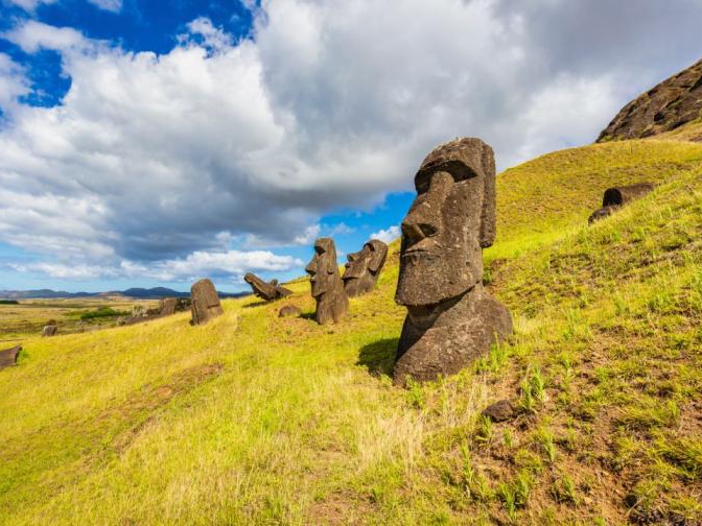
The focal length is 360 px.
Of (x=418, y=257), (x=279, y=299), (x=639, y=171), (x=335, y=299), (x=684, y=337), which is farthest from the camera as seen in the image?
(x=639, y=171)

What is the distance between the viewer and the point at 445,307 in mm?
6794

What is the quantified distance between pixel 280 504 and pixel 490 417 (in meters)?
2.65

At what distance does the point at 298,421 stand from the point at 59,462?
4.90 metres

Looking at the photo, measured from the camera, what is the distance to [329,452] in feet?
15.4

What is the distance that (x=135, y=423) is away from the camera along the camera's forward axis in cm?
741

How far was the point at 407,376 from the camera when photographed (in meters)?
6.43

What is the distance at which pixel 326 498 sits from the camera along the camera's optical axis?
12.4 ft

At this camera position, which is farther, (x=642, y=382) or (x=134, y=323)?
(x=134, y=323)

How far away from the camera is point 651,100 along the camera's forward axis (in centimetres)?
6674

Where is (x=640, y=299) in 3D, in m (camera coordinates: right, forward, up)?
(4.76, 6.28, -0.60)

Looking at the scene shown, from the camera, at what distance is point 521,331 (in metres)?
6.99

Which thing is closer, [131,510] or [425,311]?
[131,510]

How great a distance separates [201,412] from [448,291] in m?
5.29

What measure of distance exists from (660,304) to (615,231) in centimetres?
617

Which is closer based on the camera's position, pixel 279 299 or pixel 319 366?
pixel 319 366

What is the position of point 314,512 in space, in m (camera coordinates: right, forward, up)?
(-0.38, 3.56, -2.52)

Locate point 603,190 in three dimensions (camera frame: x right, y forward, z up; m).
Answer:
(19.43, 29.26, 5.63)

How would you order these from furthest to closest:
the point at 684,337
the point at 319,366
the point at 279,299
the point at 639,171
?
the point at 639,171, the point at 279,299, the point at 319,366, the point at 684,337

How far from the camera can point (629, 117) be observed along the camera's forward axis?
67.5 m

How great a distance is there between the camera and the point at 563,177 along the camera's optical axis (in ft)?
112

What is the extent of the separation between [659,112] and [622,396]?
251 feet

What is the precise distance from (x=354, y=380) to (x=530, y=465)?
3958 mm
